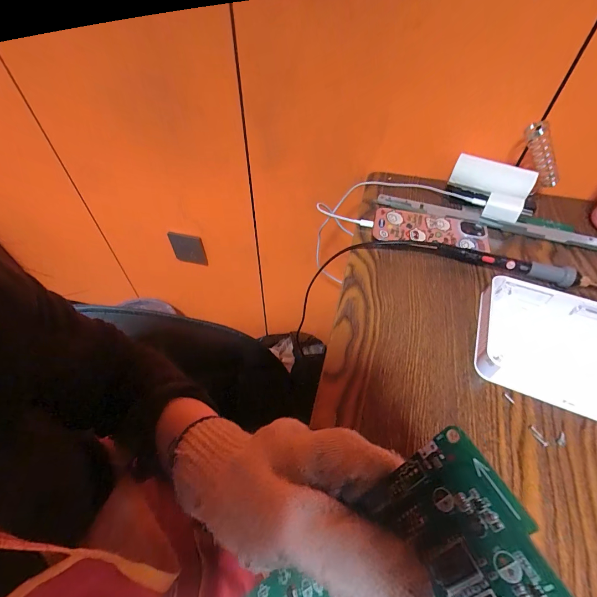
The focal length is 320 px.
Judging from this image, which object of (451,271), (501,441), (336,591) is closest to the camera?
(336,591)

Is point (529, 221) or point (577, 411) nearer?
point (577, 411)

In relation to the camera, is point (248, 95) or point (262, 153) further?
point (262, 153)

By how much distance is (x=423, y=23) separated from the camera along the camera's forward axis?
12.66 inches

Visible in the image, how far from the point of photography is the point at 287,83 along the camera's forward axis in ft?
0.81

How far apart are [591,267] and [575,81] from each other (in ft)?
0.70

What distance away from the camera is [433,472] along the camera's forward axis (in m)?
0.11

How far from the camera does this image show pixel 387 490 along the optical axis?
0.12m

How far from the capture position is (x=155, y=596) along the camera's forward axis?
0.666ft

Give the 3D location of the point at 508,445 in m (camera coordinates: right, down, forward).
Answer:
(0.168, 0.118, 0.252)

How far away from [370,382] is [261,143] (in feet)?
1.08

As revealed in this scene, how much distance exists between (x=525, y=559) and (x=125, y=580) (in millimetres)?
218

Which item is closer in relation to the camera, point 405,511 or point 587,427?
point 405,511

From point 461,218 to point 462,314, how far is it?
15.8 cm

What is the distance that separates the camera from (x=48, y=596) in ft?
0.54

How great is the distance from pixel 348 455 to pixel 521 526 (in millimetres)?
65

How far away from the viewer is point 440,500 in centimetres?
10.9

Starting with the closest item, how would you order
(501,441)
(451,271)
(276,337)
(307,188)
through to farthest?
(501,441)
(451,271)
(307,188)
(276,337)

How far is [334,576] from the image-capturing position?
0.349ft

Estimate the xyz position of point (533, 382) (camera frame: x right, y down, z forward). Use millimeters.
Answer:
(208, 74, 280)

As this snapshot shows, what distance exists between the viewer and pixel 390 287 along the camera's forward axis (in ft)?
1.15

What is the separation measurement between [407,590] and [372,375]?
0.658 ft

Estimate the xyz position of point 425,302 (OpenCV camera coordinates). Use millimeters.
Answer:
(136, 4, 340)
